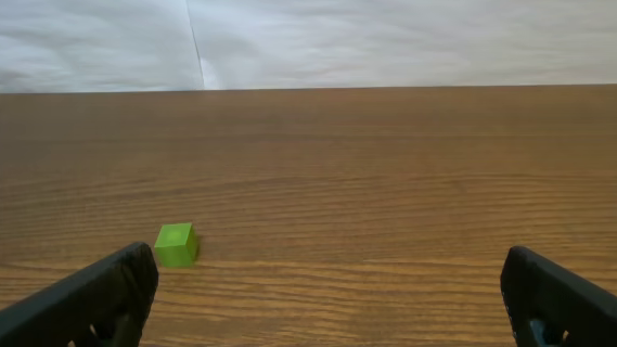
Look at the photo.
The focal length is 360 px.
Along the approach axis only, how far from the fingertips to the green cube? about 154 millimeters
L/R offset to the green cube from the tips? 129 millimeters to the left
